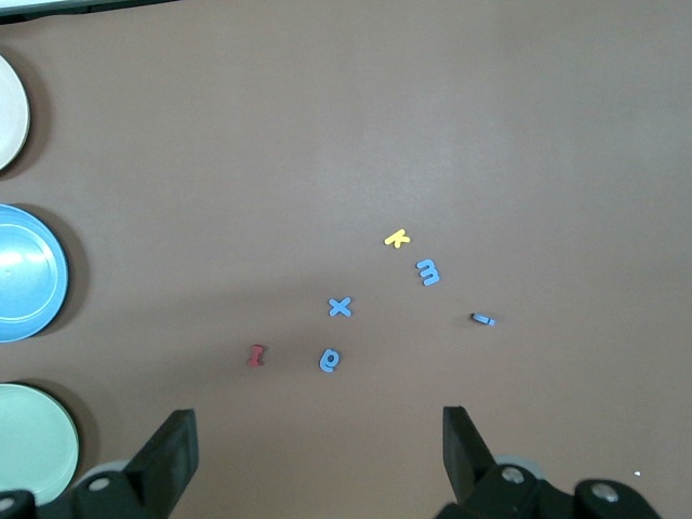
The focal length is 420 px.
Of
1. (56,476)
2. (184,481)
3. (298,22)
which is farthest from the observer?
(56,476)

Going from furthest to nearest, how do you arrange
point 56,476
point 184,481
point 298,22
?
point 56,476, point 298,22, point 184,481

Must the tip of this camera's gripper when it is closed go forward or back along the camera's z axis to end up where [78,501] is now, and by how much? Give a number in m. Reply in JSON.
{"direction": "back", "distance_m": 0.066}

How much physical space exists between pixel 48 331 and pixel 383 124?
0.58m

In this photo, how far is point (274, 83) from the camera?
1.947 feet

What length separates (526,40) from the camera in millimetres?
593

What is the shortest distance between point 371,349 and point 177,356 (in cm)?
29.1

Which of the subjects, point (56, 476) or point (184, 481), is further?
point (56, 476)

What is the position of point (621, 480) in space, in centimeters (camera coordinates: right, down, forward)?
(43.0, 34.6, 65.4)

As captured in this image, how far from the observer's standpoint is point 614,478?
65.3 cm

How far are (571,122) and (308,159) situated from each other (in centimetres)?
38.6

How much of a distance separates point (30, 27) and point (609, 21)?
81.7cm

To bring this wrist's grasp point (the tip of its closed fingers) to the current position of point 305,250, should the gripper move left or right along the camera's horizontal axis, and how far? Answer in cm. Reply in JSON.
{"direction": "left", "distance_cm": 5.2}

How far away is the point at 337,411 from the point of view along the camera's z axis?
2.088ft

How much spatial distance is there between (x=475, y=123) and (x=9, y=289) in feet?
2.36

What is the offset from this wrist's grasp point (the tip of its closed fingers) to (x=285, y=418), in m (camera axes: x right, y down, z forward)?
(-0.084, 0.181, 0.473)

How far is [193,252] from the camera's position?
2.009 feet

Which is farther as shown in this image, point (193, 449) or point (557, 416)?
point (557, 416)

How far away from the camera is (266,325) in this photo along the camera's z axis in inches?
24.55

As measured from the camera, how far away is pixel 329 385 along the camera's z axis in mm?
633

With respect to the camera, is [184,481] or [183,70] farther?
[183,70]

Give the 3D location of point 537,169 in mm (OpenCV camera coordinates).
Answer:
(277, -135, 609)

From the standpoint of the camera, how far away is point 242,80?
592mm

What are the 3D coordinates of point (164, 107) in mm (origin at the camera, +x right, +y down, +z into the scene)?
(-262, -220, 594)

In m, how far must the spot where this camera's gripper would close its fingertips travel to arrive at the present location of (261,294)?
0.47

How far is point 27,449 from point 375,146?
0.69 meters

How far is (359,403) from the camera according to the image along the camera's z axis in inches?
25.04
